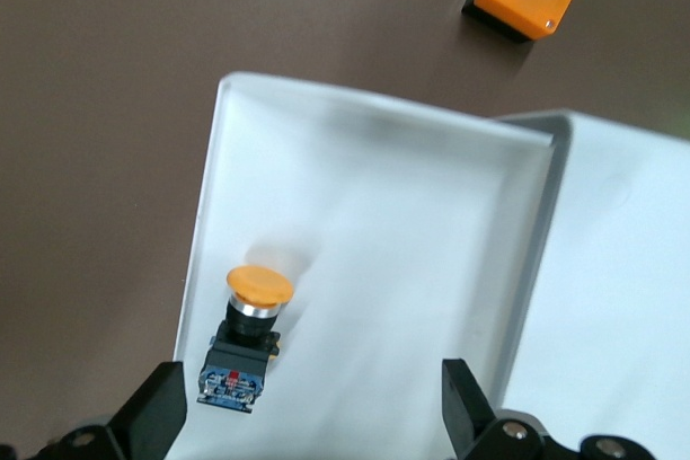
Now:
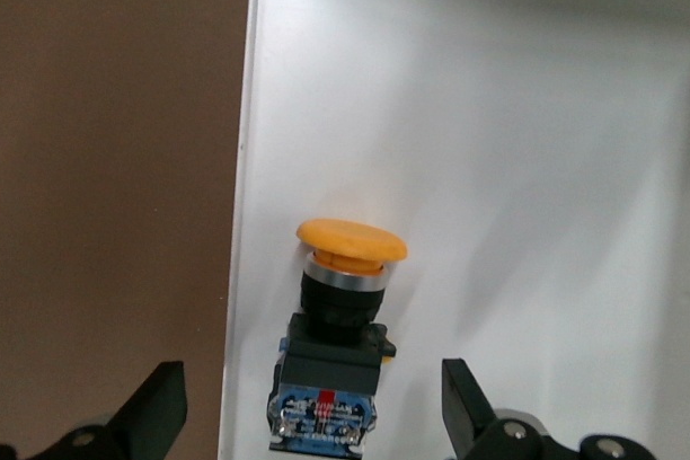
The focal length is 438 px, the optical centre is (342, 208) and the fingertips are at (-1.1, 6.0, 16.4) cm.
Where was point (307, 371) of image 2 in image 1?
[224, 359]
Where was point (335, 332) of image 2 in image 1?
[242, 338]
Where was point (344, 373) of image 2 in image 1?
[246, 363]
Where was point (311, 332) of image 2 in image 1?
[229, 336]
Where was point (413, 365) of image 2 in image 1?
[296, 359]
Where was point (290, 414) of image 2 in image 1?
[211, 382]
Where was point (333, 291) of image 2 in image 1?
[242, 316]
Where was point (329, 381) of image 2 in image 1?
[236, 366]
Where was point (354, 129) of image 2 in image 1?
[274, 210]
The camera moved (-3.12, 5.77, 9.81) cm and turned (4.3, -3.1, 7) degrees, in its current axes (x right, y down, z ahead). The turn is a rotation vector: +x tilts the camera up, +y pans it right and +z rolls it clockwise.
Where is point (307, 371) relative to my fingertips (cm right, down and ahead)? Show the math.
In image 1: (224, 359)
Lens distortion: small
With the camera's turn undone = (224, 359) rotated by (-4.3, 3.1, -7) degrees = (267, 407)
Disparity in x = 267 - 307 = -40 px
Pixels from centre = 267 - 342 = -75 px
Depth = (focal length · move right - pixels from centre · move ahead) / disparity = (438 · (-3.12) - (-75) · 9.81) / (-40) = (-1366.56 - (-735.75)) / (-40) = -630.81 / (-40) = 15.8 cm
Right of the camera = (x - centre x) · depth / focal length = (307 - 342) · 15.8 / 438 = -1.3 cm
Down from the camera = (y - centre y) · depth / focal length = (371 - 208) · 15.8 / 438 = 5.9 cm
From the fingertips = (right, down, depth) - fingertips = (-1.3, 5.9, 15.8) - (-1.1, 6.0, 16.4) = (-0.2, -0.1, -0.6) cm
Would the fingertips close on that exact spot? yes
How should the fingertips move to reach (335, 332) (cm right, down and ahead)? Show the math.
In image 1: (242, 338)
Lens distortion: small
With the camera's turn undone = (242, 338) rotated by (-4.3, 3.1, -7) degrees = (283, 383)
Disparity in x = 283 - 335 = -52 px
Pixels from centre = 283 - 342 = -59 px
Depth = (focal length · move right - pixels from centre · move ahead) / disparity = (438 · (-3.12) - (-59) · 9.81) / (-52) = (-1366.56 - (-578.79)) / (-52) = -787.77 / (-52) = 15.1 cm
Right of the camera = (x - centre x) · depth / focal length = (335 - 342) · 15.1 / 438 = -0.2 cm
Down from the camera = (y - centre y) · depth / focal length = (332 - 208) · 15.1 / 438 = 4.3 cm
From the fingertips = (right, down, depth) - fingertips = (-0.2, 4.3, 15.1) - (-1.1, 6.0, 16.4) = (0.9, -1.7, -1.3) cm
Would the fingertips close on that exact spot? maybe
